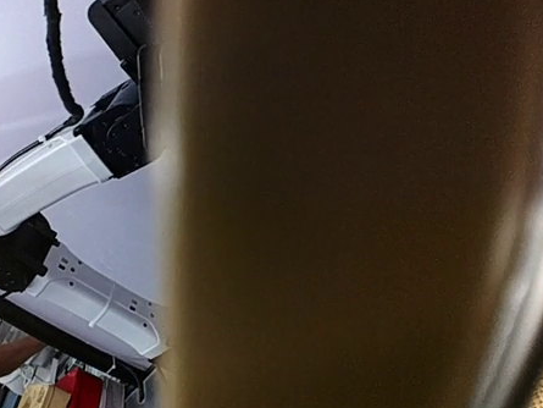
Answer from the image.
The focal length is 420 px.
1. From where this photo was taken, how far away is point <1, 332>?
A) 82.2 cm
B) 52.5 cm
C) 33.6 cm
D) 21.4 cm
A)
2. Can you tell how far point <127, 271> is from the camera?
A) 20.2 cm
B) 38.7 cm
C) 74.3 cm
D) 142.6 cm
C)
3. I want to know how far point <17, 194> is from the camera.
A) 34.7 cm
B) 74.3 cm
A)
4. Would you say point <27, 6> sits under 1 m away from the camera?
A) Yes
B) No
A)
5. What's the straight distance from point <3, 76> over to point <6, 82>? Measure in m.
0.012 m
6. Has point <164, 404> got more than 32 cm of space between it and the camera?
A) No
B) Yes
B)
